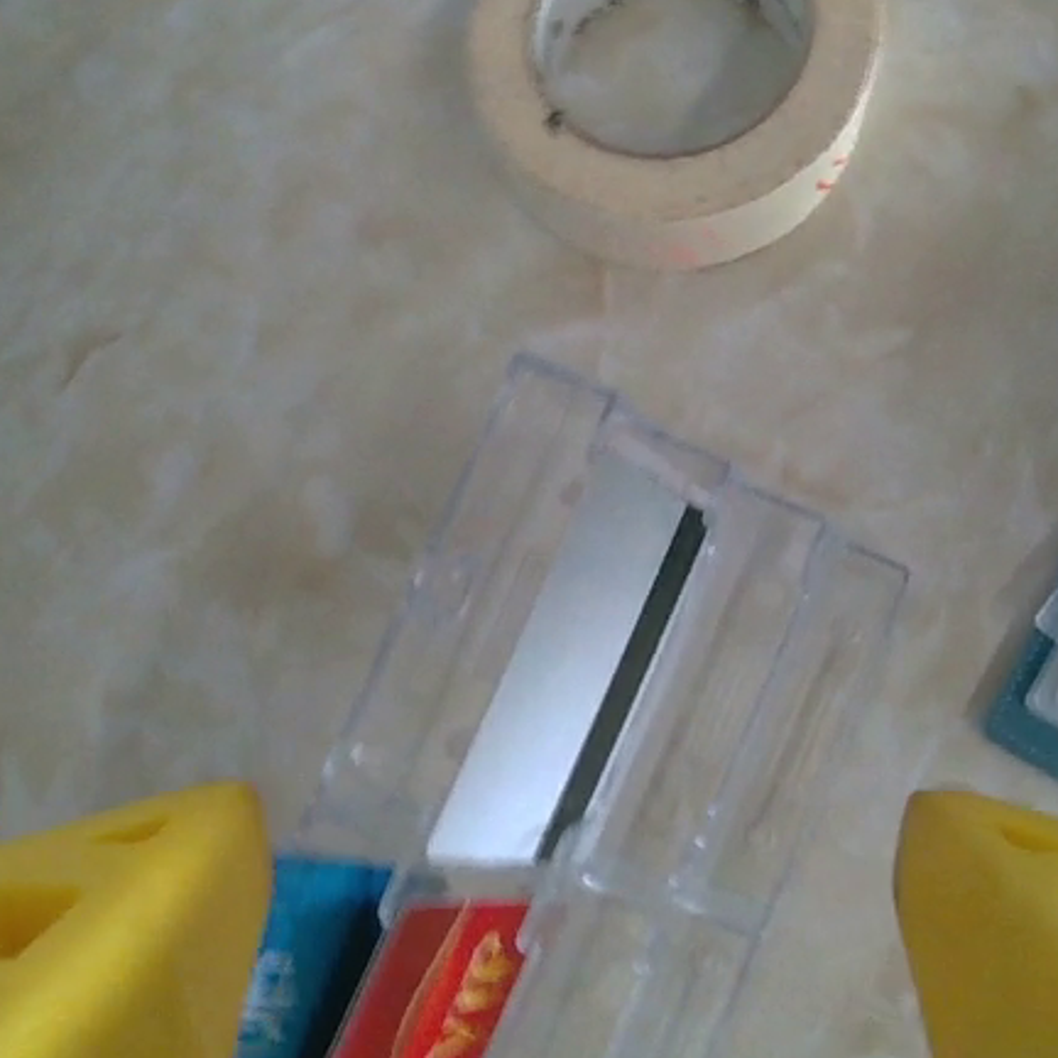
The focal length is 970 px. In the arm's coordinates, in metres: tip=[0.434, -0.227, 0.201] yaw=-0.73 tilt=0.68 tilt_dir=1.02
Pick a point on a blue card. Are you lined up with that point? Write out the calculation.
Blue card: at (300, 968)
Going straight down, the gripper lands at: (670, 743)
Offset right in the picture ≈ -0.068 m
Offset up in the picture ≈ -0.039 m
Picture right, in the arm's axes = (cos(yaw), sin(yaw)) = (cos(-0.73), sin(-0.73)) = (0.745, -0.667)
Picture up, in the arm's axes = (-sin(yaw), cos(yaw)) = (0.667, 0.745)
Move = offset right · picture right + offset up · picture up = -0.068 · (0.745, -0.667) + (-0.039) · (0.667, 0.745) = (-0.077, 0.016) m
New position = tip + move = (0.434, -0.227) + (-0.077, 0.016) = (0.357, -0.211) m
Length of the move = √((-0.077)² + 0.016²) = 0.079 m
Lined up (within 0.02 m)? 0.079 ≥ 0.02, so no
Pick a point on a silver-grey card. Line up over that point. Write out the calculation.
Silver-grey card: at (569, 674)
Going straight down, the gripper lands at: (670, 743)
Offset right in the picture ≈ -0.016 m
Offset up in the picture ≈ 0.018 m
Picture right, in the arm's axes = (cos(yaw), sin(yaw)) = (cos(-0.73), sin(-0.73)) = (0.745, -0.667)
Picture up, in the arm's axes = (-sin(yaw), cos(yaw)) = (0.667, 0.745)
Move = offset right · picture right + offset up · picture up = -0.016 · (0.745, -0.667) + 0.018 · (0.667, 0.745) = (0.000, 0.024) m
New position = tip + move = (0.434, -0.227) + (0.000, 0.024) = (0.434, -0.203) m
Length of the move = √(0.000² + 0.024²) = 0.024 m
Lined up to begin with (within 0.02 m)? 0.024 ≥ 0.02, so no
